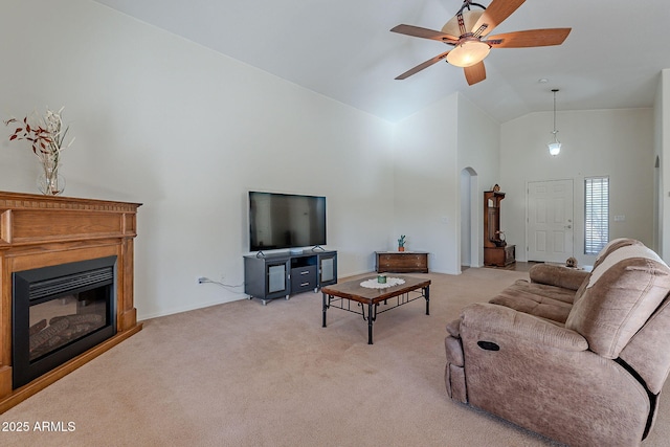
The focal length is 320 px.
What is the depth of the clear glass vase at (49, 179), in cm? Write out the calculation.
Opposite edges: (51, 157), (51, 195)
Actual span: about 29.6 cm
Span in the image = 195 - 157 = 38 px
Distance = focal length * actual span / span in the image = 320 * 29.6 / 38 = 249.3 cm
